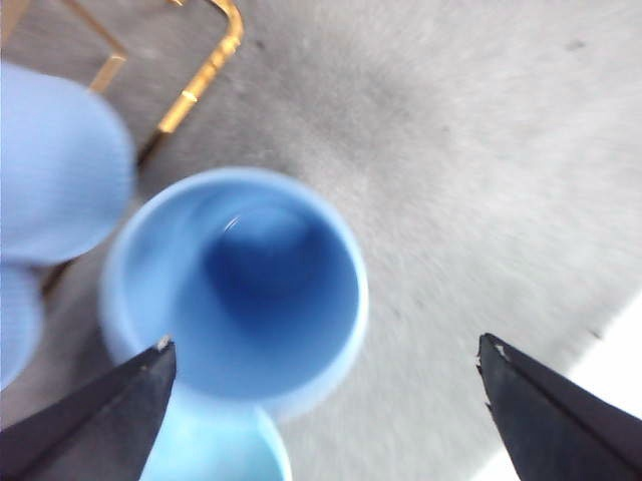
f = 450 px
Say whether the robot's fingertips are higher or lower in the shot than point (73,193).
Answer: lower
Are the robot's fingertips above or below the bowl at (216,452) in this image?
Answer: above
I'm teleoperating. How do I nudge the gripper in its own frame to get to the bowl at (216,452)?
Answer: left: 6.5 centimetres / down: 13.3 centimetres / forward: 9.7 centimetres
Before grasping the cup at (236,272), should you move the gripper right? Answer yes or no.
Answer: no
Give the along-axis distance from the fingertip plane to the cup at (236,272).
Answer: approximately 12.4 centimetres
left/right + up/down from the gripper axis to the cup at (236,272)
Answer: left: 5.2 centimetres / down: 3.3 centimetres
